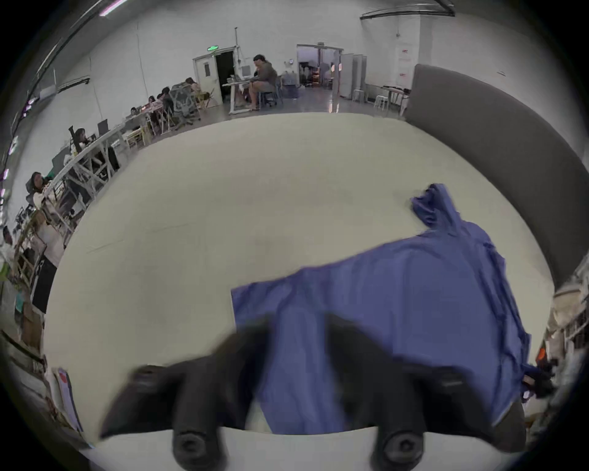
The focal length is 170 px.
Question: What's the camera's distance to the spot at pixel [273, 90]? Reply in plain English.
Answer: Depth: 276.7 cm.

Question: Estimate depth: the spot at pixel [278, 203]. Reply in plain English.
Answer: Maybe 33.7 cm.

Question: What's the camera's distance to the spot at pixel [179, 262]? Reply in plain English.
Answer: That's 25.2 cm.

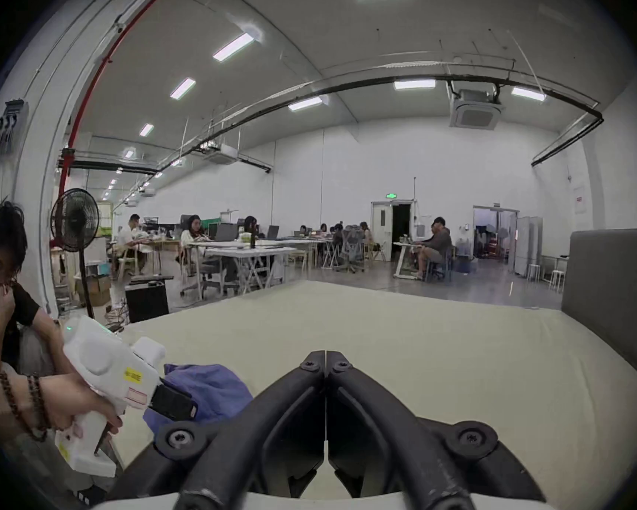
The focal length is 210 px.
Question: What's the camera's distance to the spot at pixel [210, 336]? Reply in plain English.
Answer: Depth: 65.2 cm.

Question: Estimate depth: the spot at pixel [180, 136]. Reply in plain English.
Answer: Maybe 691.0 cm.

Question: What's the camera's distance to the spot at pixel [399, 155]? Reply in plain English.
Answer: That's 640.3 cm.

